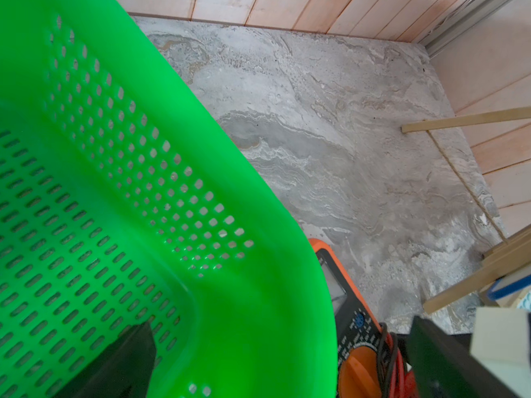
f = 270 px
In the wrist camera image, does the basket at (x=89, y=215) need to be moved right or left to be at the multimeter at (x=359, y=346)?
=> right
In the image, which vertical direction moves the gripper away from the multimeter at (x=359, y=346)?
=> up
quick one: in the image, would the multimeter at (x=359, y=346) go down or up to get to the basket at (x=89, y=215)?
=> up
